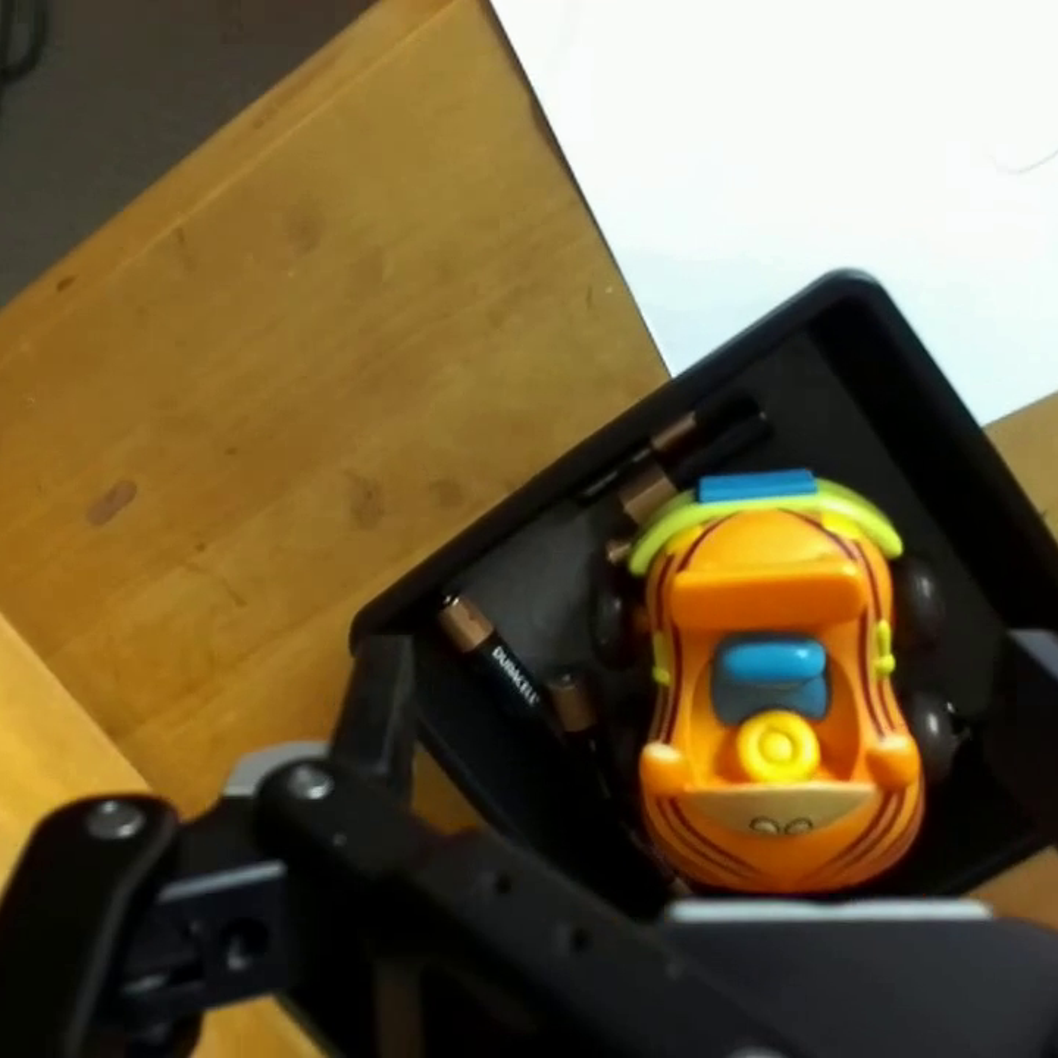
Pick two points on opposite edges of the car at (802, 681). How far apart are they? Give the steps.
Actual size ~ 6.3 cm
Opposite edges: (655, 692), (894, 675)
Size in the image = sqrt((894 - 655)**2 + (692 - 675)**2) = 240 px
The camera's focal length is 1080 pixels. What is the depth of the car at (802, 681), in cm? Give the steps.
Distance = focal length * actual size / size in the image = 1080 * 6.3 / 240 = 28.4 cm
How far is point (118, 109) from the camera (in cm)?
104.9
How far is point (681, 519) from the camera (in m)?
0.295
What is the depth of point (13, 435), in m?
0.344
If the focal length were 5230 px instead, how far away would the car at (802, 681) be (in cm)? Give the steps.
Distance = focal length * actual size / size in the image = 5230 * 6.3 / 240 = 137.3 cm
